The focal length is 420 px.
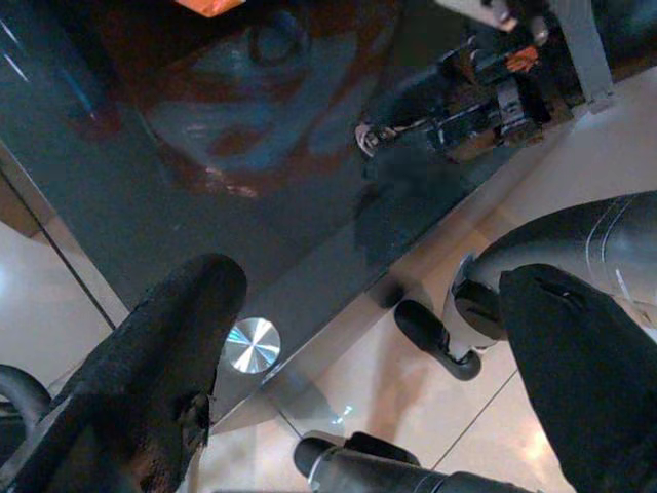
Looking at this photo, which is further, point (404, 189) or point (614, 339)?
point (404, 189)

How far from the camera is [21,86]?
282 mm

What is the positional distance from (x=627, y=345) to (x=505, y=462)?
785 mm

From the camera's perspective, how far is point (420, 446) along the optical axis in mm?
708

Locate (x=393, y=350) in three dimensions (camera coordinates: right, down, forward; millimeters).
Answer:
(118, 176, 747)

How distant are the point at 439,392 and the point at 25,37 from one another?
2.379 feet

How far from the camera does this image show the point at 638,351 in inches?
2.58

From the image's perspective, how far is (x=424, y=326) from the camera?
29.16 inches

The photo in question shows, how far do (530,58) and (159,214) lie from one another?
0.220 m

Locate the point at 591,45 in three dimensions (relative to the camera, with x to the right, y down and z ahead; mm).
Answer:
(81, -64, 124)

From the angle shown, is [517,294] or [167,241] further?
[167,241]

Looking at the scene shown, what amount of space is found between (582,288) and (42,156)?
30.9cm

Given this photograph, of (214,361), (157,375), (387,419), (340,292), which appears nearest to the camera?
(157,375)

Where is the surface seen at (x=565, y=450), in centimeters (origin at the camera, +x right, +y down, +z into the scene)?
(4.2, 3.5, 7.3)

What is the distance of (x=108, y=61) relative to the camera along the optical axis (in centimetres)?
29.4

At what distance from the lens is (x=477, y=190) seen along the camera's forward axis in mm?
282

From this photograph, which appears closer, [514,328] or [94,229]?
[514,328]

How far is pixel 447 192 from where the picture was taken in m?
0.274

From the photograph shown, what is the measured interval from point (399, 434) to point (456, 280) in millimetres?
353

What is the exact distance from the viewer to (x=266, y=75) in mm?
301

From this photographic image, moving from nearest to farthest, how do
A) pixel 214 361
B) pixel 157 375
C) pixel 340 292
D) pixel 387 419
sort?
1. pixel 157 375
2. pixel 214 361
3. pixel 340 292
4. pixel 387 419

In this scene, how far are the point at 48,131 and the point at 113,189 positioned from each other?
0.063 meters

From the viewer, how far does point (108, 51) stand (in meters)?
0.295
